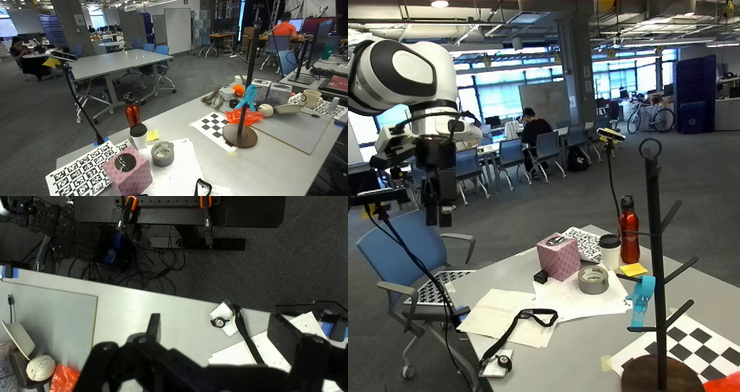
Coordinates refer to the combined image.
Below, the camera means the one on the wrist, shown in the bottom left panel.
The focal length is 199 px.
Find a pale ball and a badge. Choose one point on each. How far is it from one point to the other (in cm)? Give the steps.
Pale ball: at (40, 367), depth ≈ 63.9 cm
Badge: at (223, 312), depth ≈ 56.4 cm
Offset in the image plane ≈ 59.6 cm
Depth offset = 63.9 − 56.4 = 7.5 cm
Total distance = √(offset in the image plane² + depth offset²) = √(59.6² + 7.5²) = 60.1 cm
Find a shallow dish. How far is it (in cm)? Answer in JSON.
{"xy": [20, 337], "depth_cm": 63.6}
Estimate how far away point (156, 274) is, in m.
1.41
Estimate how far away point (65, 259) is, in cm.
163.7
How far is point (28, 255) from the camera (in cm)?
176.8
